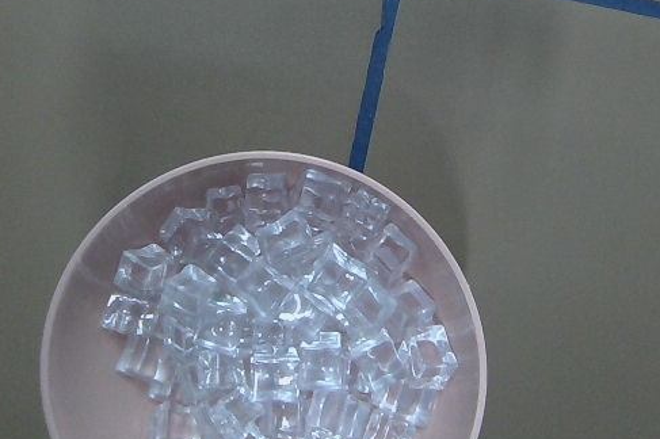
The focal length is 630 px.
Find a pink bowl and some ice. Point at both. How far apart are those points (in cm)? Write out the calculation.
Pink bowl: at (96, 409), depth ≈ 31.5 cm
Ice: at (427, 354), depth ≈ 32.2 cm
Difference in the image plane ≈ 16.9 cm
Depth difference = 32.2 − 31.5 = 0.7 cm
Total distance = √(difference in the image plane² + depth difference²) = √(16.9² + 0.7²) = 16.9 cm
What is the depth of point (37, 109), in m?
0.378
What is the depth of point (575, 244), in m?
0.377
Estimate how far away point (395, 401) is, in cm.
32.1
